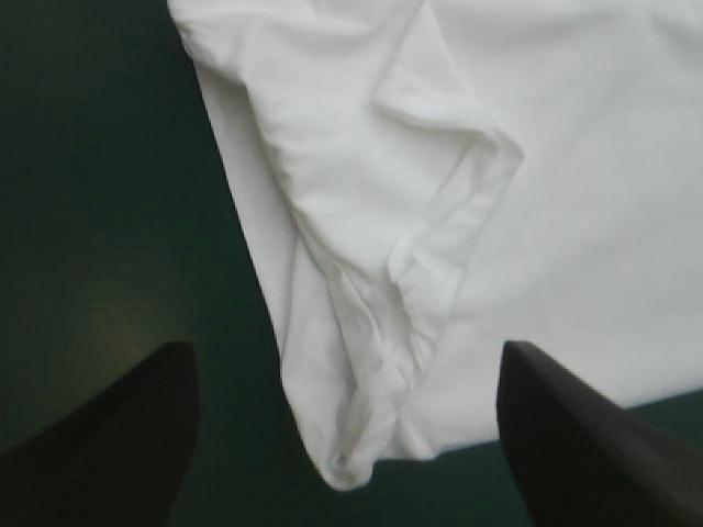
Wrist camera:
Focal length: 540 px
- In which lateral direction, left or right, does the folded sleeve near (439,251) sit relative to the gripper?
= right
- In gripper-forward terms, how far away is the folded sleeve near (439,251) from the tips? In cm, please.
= 16.3
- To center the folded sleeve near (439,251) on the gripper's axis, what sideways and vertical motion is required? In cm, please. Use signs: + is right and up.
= [4.9, -3.7]
